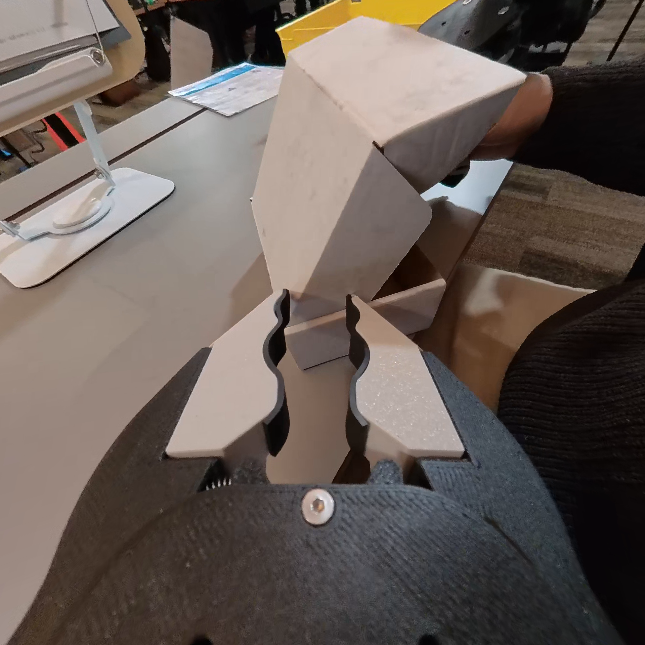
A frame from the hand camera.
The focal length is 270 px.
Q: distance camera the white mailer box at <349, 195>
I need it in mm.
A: The camera is 108mm from the white mailer box at <349, 195>.
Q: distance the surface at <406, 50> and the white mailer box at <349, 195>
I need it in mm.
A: My estimate is 77mm.
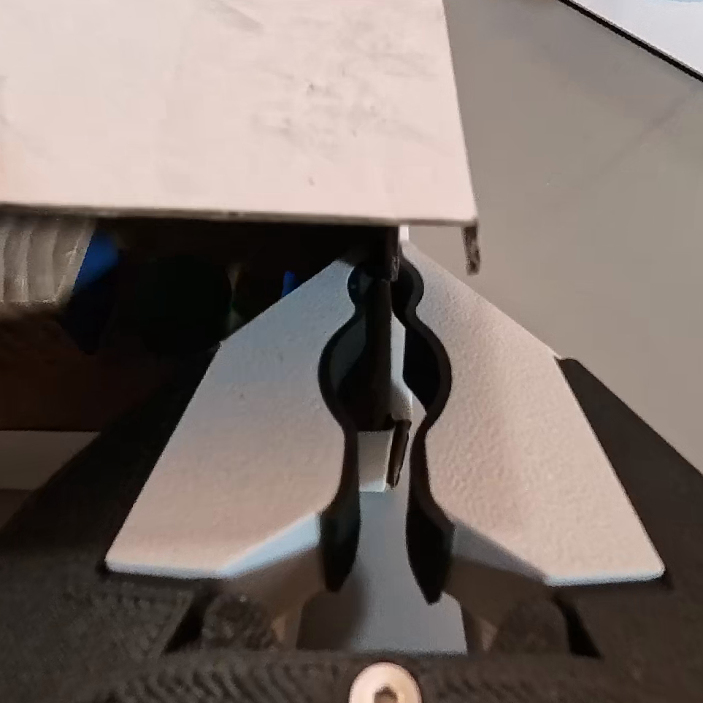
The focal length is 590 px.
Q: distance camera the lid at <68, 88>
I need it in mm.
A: The camera is 66mm from the lid at <68, 88>.
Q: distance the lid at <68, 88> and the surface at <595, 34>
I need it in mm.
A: My estimate is 338mm.
